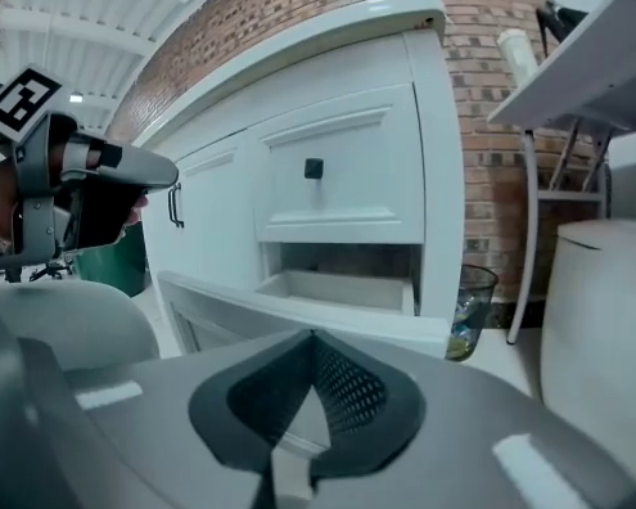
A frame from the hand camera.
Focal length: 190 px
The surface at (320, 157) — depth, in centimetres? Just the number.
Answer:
27.0
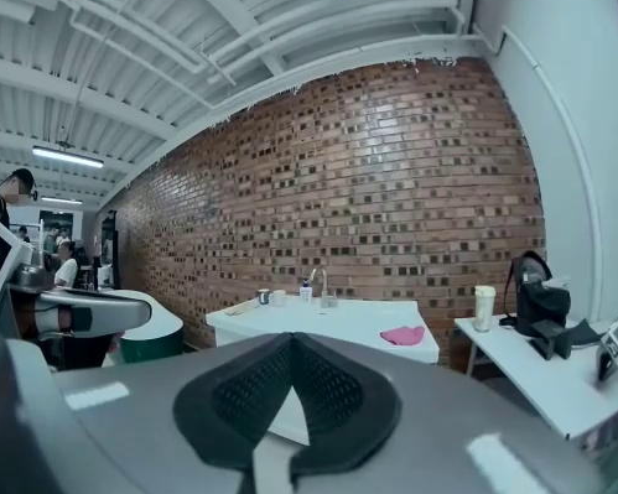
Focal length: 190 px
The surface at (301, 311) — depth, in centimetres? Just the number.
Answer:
105.4
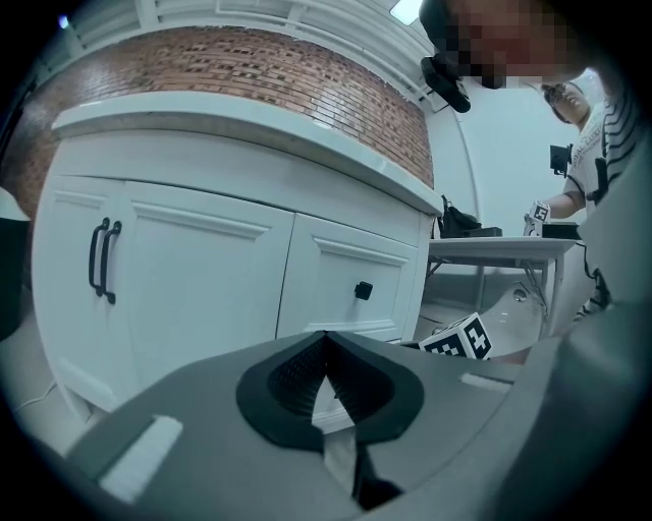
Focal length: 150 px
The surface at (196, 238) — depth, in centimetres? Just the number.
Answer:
17.2
